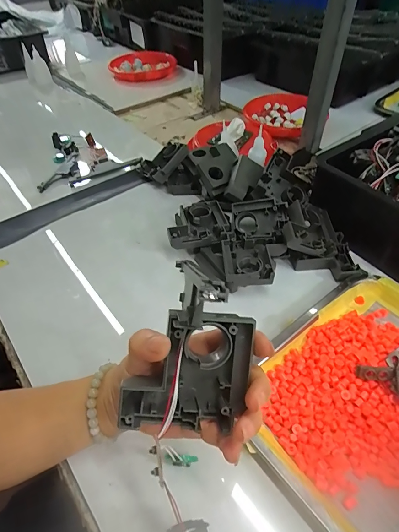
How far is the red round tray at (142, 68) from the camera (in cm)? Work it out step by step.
Edge pixels: (108, 69), (177, 62)
Real size ≈ 20.2 cm
Apparent size = √((177 - 108)² + (69 - 62)²) = 69 px
Focal length ≈ 330 px
Depth = focal length × real size / apparent size = 330 × 20.2 / 69 = 96.6 cm
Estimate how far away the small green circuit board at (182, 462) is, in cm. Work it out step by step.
Edge pixels: (164, 458), (198, 460)
Real size ≈ 2.8 cm
Apparent size = √((198 - 164)² + (460 - 458)²) = 34 px
Depth = focal length × real size / apparent size = 330 × 2.8 / 34 = 27.2 cm
